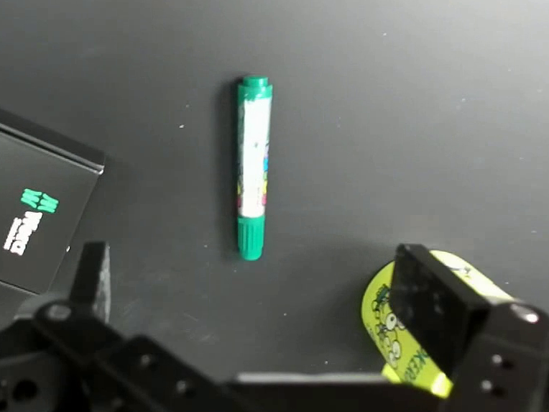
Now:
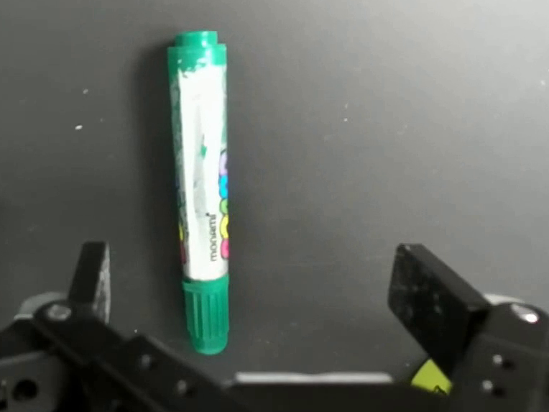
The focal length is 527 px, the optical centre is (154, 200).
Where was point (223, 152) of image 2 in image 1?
[267, 145]
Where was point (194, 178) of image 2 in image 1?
[248, 159]
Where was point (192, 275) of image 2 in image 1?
[243, 214]
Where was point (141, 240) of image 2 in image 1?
[213, 193]
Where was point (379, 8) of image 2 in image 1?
[362, 62]
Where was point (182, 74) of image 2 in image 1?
[246, 102]
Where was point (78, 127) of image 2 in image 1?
[181, 126]
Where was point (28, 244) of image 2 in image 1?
[146, 193]
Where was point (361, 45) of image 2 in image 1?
[351, 83]
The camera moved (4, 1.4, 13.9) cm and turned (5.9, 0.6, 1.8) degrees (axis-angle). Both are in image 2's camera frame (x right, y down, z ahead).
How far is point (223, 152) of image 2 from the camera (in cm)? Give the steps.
Same point in image 1: (267, 145)
Lens distortion: small
Corrected for the turn = (267, 145) rotated by (-5.9, -0.6, -1.8) degrees = (260, 196)
Parallax in y = 196 - 152 = 44 px
Pixels from centre = 196 - 200 = -4 px
Depth = (focal length * move down - pixels from centre * move ahead) / parallax = (527 * 1.4 - (-4) * 13.9) / 44 = (737.8 - (-55.6)) / 44 = 793.4 / 44 = 18.0 cm
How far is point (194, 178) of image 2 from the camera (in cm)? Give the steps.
Same point in image 1: (248, 159)
Lens distortion: small
Corrected for the turn = (248, 159) rotated by (-5.9, -0.6, -1.8) degrees = (242, 211)
Parallax in x = 242 - 194 = 48 px
Pixels from centre = 242 - 154 = 88 px
Depth = (focal length * move right - pixels from centre * move ahead) / parallax = (527 * 4 - 88 * 13.9) / 48 = (2108 - 1223.2) / 48 = 884.8 / 48 = 18.4 cm
